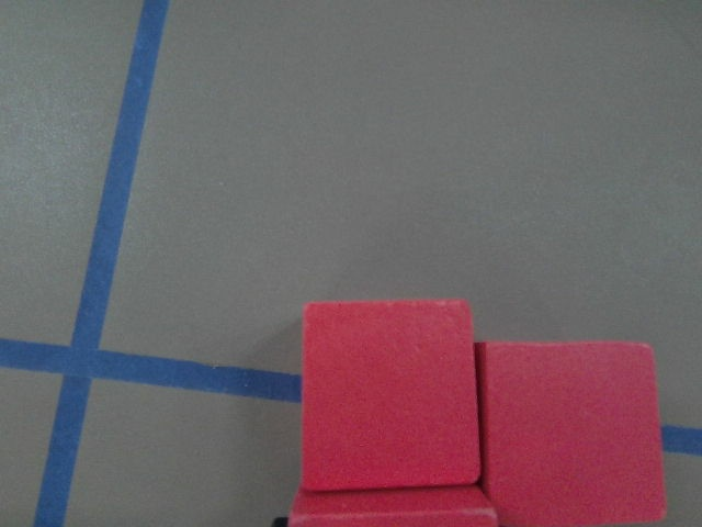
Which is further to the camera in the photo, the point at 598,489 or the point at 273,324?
the point at 273,324

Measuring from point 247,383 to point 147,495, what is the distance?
5.1cm

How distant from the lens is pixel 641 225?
208 mm

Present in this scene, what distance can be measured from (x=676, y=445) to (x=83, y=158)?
0.830 ft

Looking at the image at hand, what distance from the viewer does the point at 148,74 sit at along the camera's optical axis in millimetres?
203

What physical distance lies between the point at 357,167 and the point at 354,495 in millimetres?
120

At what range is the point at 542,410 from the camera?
143 millimetres

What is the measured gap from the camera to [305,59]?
0.685 feet

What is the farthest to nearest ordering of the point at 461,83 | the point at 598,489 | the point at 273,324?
the point at 461,83, the point at 273,324, the point at 598,489

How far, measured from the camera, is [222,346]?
188 millimetres

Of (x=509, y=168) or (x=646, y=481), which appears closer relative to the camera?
(x=646, y=481)

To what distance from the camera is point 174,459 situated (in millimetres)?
181

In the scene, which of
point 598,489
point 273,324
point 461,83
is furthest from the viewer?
point 461,83

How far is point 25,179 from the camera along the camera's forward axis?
19.3 centimetres

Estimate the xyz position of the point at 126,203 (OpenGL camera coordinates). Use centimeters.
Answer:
(-8.5, 2.4, -19.4)

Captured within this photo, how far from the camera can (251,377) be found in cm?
18.7

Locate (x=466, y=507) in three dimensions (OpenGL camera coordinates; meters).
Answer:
(0.031, -0.064, -0.135)

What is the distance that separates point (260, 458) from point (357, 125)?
0.133m

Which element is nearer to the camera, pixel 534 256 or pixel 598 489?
pixel 598 489

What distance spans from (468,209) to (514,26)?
84mm

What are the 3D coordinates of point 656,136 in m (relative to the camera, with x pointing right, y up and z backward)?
(0.129, 0.054, -0.215)

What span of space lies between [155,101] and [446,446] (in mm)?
166

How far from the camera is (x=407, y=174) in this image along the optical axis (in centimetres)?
20.4
